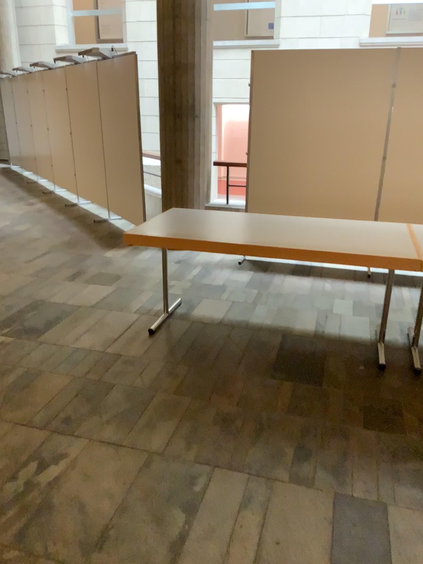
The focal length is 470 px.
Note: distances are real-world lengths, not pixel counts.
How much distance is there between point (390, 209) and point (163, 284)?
2.25 metres

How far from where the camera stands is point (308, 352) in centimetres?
302

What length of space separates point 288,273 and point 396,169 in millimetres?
1314

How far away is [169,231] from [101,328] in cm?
88

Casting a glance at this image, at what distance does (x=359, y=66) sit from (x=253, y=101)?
3.09 ft

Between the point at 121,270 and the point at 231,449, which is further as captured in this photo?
the point at 121,270

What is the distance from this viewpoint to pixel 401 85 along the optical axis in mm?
3951

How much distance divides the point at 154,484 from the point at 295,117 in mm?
3422

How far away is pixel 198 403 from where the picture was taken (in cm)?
250

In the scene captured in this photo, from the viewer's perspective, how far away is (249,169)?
4543 mm

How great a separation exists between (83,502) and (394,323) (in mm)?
2463

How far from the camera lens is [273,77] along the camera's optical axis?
13.8 feet

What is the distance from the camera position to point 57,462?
81.7 inches

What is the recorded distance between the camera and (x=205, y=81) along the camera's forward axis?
4.56 metres

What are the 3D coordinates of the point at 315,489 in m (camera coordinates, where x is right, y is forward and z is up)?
(0.42, 1.95, -0.86)

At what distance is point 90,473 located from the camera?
201cm

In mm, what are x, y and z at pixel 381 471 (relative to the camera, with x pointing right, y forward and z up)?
(735, 2053, -833)

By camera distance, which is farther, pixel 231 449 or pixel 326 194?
pixel 326 194

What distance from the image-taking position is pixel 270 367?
2850 millimetres

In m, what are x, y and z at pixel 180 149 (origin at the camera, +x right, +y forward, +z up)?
(-0.32, 4.75, 1.32)

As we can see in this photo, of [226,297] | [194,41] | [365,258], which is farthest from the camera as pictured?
[194,41]

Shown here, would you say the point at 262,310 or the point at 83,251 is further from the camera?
the point at 83,251

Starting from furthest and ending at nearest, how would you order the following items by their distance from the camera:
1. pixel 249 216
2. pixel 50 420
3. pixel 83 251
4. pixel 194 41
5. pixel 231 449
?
pixel 83 251
pixel 194 41
pixel 249 216
pixel 50 420
pixel 231 449
